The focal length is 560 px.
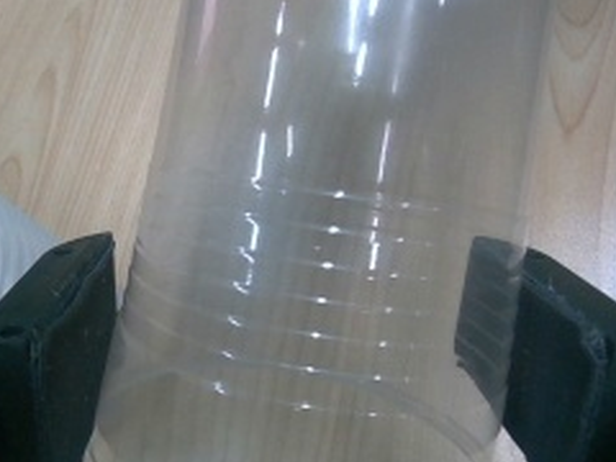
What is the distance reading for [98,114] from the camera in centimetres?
24.1

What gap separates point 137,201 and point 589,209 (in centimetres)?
16.0

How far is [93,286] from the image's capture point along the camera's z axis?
3.29 inches

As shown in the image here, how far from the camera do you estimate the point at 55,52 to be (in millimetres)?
263

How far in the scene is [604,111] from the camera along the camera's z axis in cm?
20.4

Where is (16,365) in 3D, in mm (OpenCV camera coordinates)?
(-36, 17, 64)

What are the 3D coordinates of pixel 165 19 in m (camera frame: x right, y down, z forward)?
(-0.067, -0.099, 0.259)

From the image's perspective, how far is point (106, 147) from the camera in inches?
9.15

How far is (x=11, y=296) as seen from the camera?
0.075m

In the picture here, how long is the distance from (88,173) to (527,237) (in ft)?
0.556

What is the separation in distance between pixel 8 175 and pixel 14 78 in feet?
0.189

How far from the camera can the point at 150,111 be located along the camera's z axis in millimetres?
237

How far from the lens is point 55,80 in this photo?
10.02 inches

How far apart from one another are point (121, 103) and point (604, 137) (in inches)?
7.34

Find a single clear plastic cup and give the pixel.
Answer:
(337,142)
